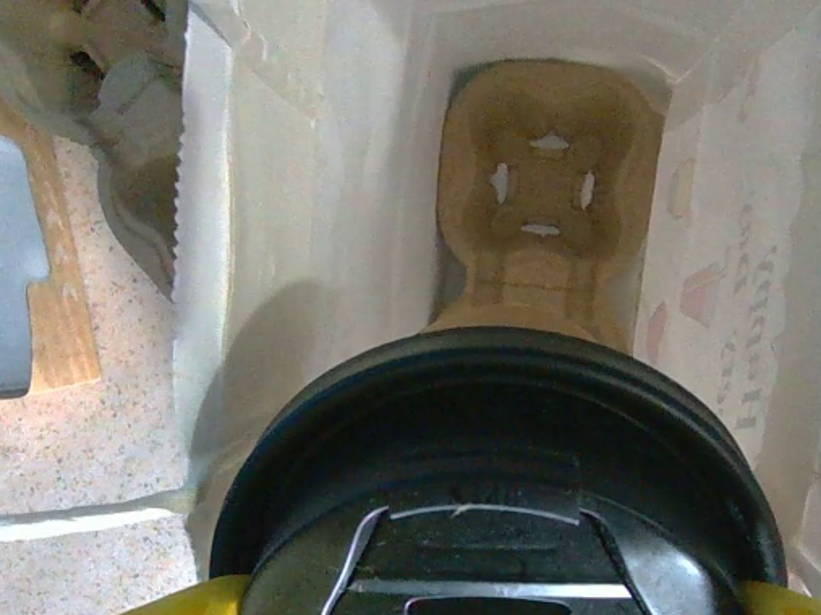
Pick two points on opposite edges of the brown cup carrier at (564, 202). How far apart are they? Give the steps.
True size: about 11.0 cm
Opposite edges: (440, 189), (647, 212)
Size in the image = sqrt((647 - 440)^2 + (212 - 189)^2) = 208 px
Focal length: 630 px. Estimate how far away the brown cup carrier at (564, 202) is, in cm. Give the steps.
Depth = focal length * true size / size in the image = 630 * 11.0 / 208 = 33.3 cm
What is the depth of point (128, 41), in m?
0.323
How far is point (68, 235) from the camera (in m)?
0.380
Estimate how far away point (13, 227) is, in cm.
37.9
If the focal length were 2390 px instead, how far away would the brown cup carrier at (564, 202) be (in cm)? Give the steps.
Depth = focal length * true size / size in the image = 2390 * 11.0 / 208 = 126.4 cm
